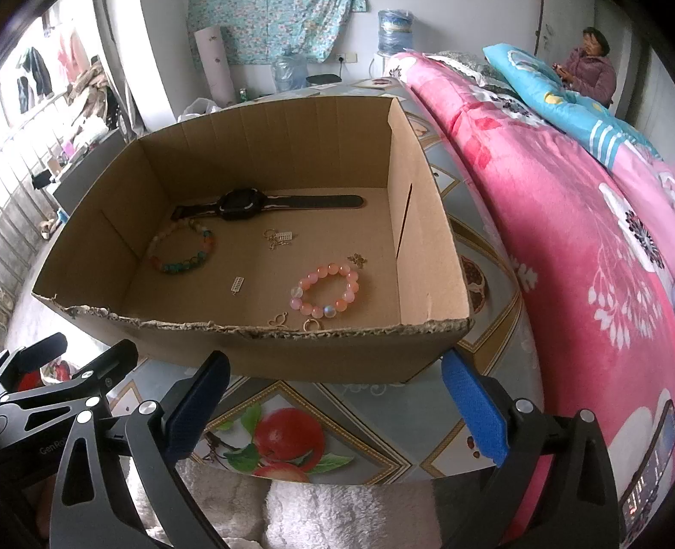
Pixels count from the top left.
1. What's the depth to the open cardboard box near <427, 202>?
5.1 inches
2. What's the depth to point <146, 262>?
9.8 inches
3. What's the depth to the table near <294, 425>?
6.3 inches
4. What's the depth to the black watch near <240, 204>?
10.5 inches
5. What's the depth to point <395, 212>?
9.1 inches
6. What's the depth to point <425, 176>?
5.1 inches
